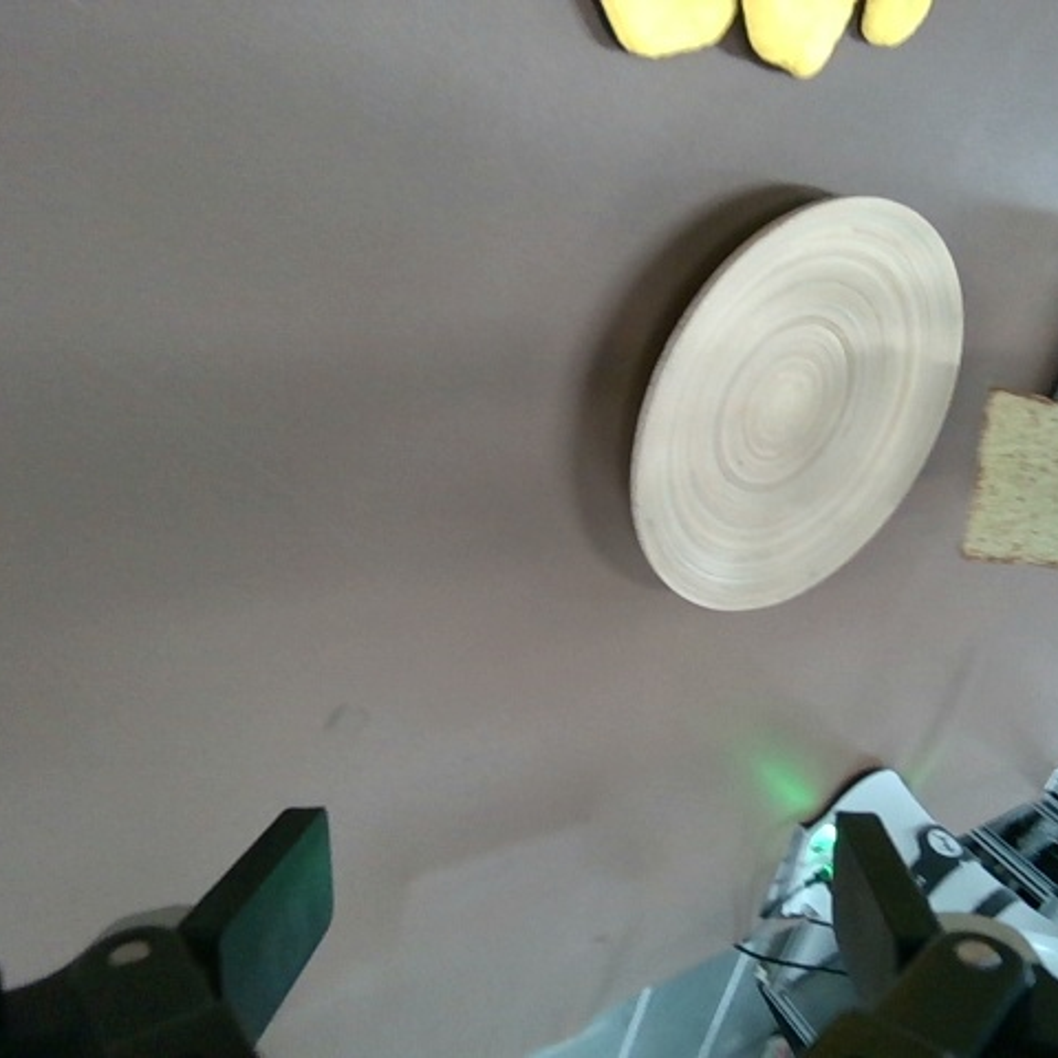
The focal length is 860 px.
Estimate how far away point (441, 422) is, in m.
0.473
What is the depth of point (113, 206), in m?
0.341
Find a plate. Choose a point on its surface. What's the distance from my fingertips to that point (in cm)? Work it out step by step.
Where the fingertips would meet: at (581, 861), depth ~ 16.4 cm
Plate: at (801, 384), depth ~ 60.4 cm
Forward = object depth - fingertip depth = 60.4 - 16.4 = 44.0 cm
Right of the fingertips ~ 12.8 cm
Down from the fingertips ~ -17.1 cm
Total distance = sqrt(forward**2 + right**2 + down**2) = sqrt(44.0**2 + 12.8**2 + (-17.1)**2) = 48.9 cm
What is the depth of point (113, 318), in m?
0.360
